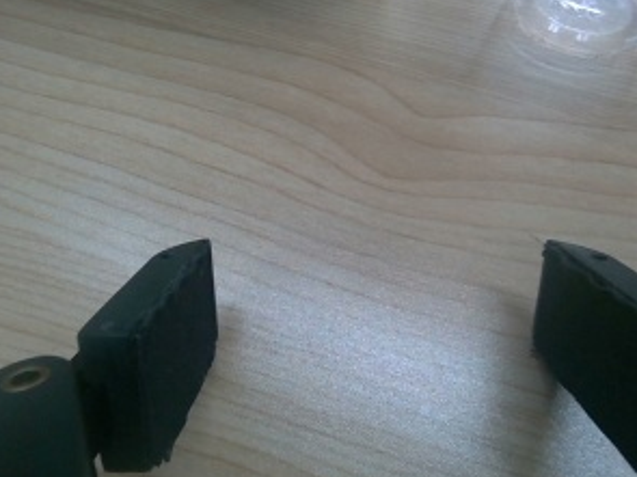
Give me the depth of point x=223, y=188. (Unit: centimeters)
The camera is 12.7 cm from point x=223, y=188.
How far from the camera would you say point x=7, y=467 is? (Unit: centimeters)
Depth: 4.7 cm.
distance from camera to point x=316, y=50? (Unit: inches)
The camera is 6.1 in from point x=316, y=50.
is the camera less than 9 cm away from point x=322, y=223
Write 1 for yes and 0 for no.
0
